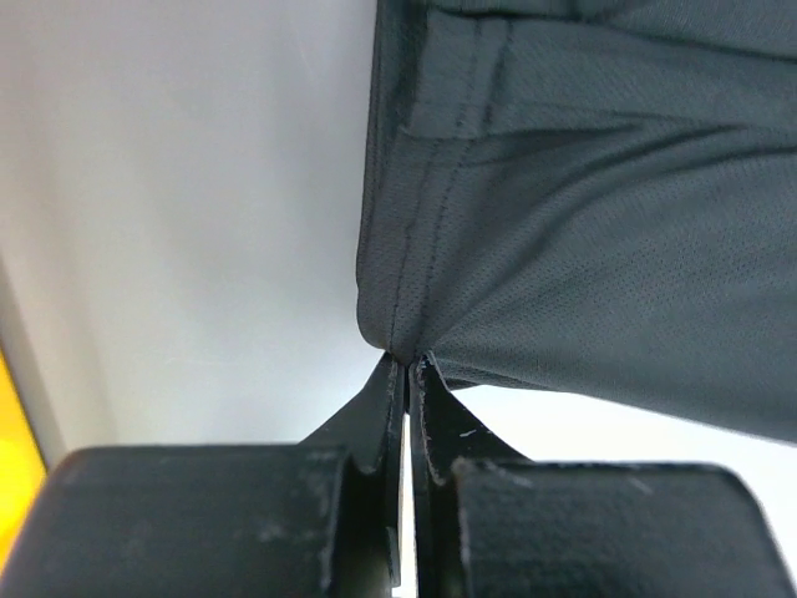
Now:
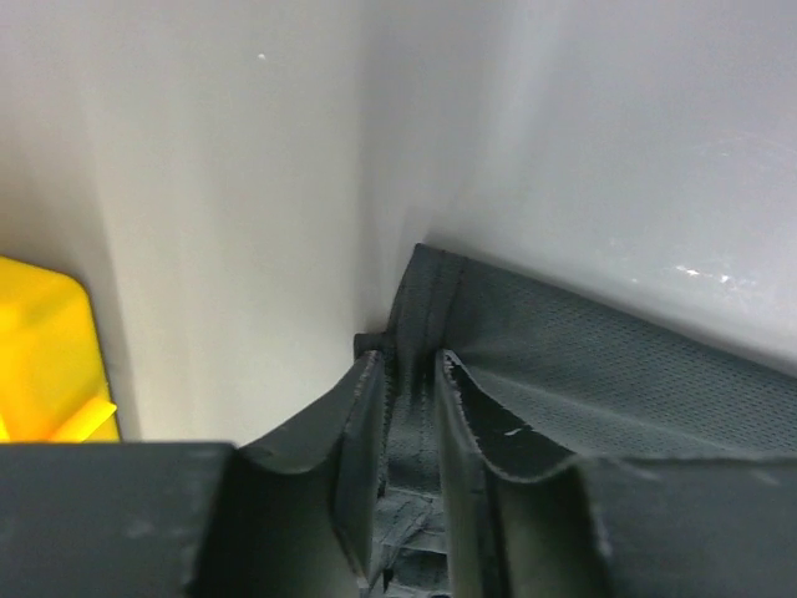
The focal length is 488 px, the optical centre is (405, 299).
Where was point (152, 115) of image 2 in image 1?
out of view
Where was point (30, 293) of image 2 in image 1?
out of view
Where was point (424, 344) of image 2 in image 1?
moved
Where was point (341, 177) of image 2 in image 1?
out of view
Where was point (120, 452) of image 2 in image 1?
on the gripper
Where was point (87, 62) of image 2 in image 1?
out of view
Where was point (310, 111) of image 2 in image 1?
out of view
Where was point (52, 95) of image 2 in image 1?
out of view
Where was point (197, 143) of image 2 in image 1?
out of view
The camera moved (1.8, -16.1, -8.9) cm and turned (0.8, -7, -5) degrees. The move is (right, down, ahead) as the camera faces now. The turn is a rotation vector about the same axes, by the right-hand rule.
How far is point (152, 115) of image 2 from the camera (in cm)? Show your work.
Match in image 1: out of view, so can't triangulate
Estimated depth ≈ 13.2 cm
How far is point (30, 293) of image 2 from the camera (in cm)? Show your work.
Match in image 1: out of view, so can't triangulate
Estimated depth ≈ 15.3 cm
